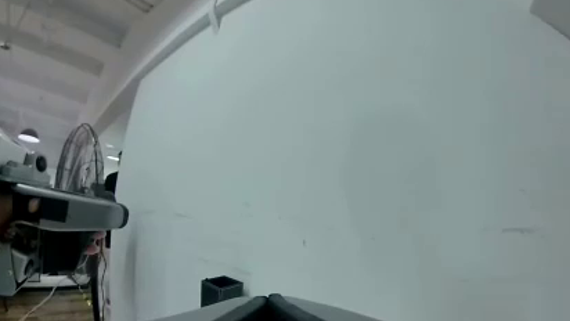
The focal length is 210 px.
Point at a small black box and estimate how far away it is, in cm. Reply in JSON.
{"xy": [223, 289], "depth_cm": 53.6}
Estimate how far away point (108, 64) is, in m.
3.078
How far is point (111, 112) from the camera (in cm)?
228.9
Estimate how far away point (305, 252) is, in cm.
52.8
